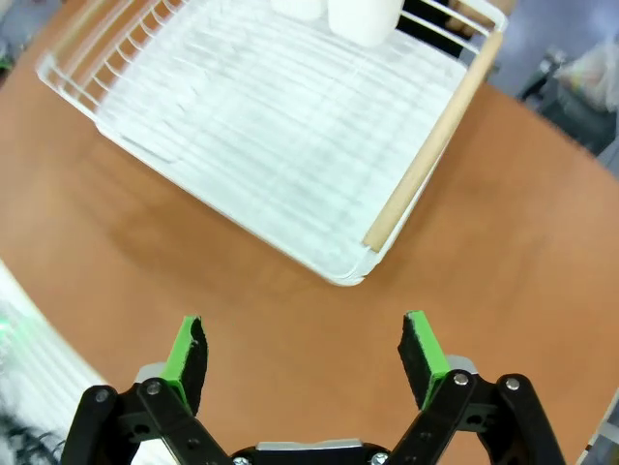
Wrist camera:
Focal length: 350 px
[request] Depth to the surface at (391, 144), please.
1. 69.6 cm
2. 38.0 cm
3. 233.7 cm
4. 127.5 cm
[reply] 2. 38.0 cm
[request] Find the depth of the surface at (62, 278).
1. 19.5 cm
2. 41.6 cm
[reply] 2. 41.6 cm
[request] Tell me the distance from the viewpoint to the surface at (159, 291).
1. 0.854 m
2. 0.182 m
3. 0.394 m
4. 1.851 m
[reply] 3. 0.394 m
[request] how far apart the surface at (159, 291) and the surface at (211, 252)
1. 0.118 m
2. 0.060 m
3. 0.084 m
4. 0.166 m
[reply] 3. 0.084 m
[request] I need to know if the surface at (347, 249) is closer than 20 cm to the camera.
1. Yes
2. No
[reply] 2. No
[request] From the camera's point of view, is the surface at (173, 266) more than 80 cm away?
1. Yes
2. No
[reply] 2. No
